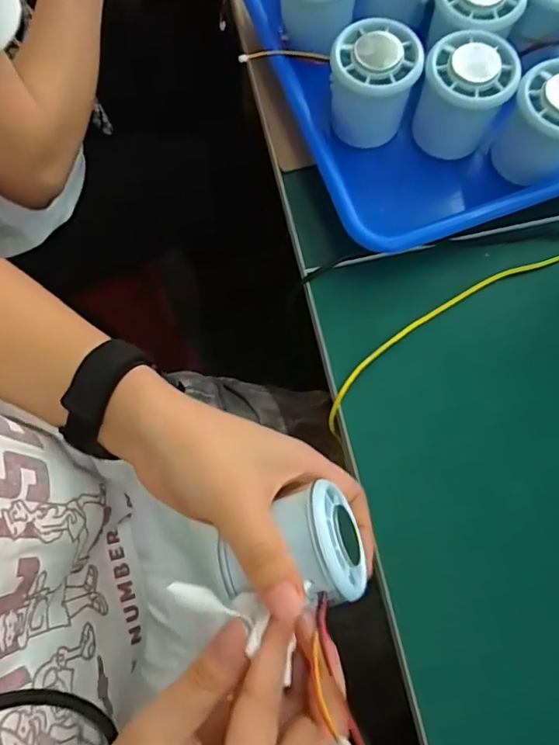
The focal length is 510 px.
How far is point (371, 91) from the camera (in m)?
0.32
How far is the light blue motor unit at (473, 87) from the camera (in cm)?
34.3
